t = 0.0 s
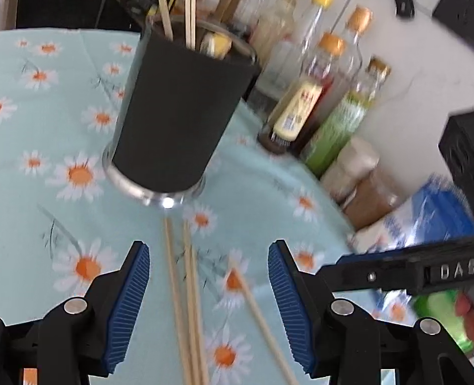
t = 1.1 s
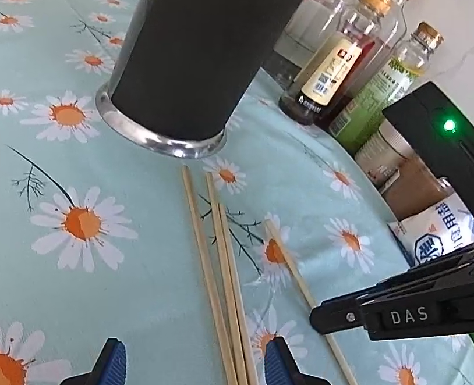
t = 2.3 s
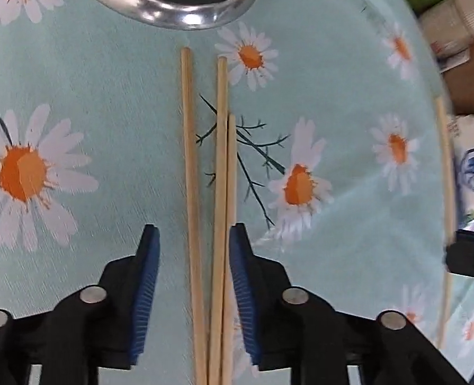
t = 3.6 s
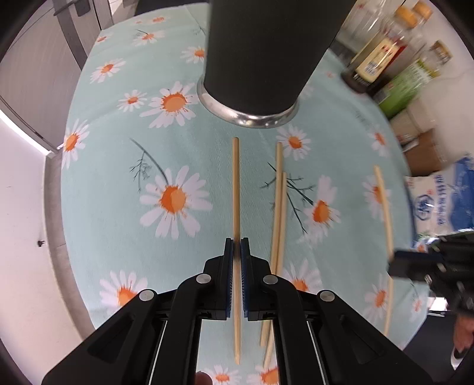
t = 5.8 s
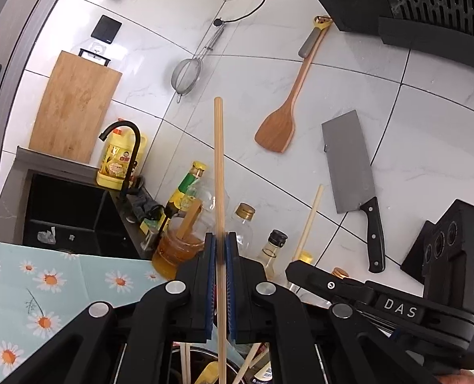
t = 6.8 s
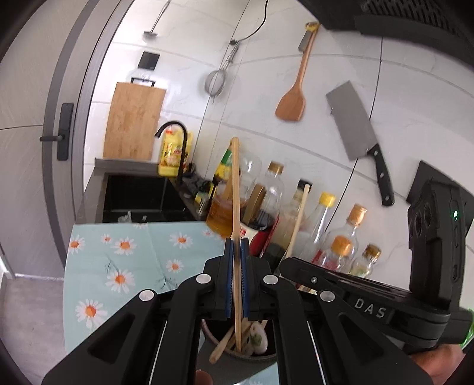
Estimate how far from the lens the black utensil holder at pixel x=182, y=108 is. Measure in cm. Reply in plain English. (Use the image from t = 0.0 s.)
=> It's 23.9 cm away.
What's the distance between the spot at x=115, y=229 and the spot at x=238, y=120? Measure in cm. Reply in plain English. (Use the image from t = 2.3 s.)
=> Around 8.0 cm, point to point.
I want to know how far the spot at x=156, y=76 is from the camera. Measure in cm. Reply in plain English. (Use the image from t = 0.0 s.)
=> Around 22.5 cm.
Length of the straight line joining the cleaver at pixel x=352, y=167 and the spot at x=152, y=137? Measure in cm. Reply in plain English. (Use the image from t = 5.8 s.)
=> The distance is about 80.6 cm.
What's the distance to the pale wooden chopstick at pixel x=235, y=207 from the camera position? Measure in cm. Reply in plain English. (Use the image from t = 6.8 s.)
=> Approximately 13.1 cm.
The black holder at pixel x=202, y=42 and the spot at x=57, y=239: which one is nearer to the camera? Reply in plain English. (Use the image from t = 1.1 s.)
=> The spot at x=57, y=239 is nearer the lens.
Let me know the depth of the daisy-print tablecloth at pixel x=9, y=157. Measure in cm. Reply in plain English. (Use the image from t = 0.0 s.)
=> The daisy-print tablecloth at pixel x=9, y=157 sits about 25.5 cm away.
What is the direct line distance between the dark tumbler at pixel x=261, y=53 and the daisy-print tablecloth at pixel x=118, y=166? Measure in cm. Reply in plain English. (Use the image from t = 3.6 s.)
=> Roughly 15.4 cm.
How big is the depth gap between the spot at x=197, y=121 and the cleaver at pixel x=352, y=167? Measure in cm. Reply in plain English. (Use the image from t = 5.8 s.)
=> About 36.9 cm further away.
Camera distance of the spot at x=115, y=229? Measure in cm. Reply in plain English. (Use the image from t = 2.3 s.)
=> I'd say 13.1 cm.
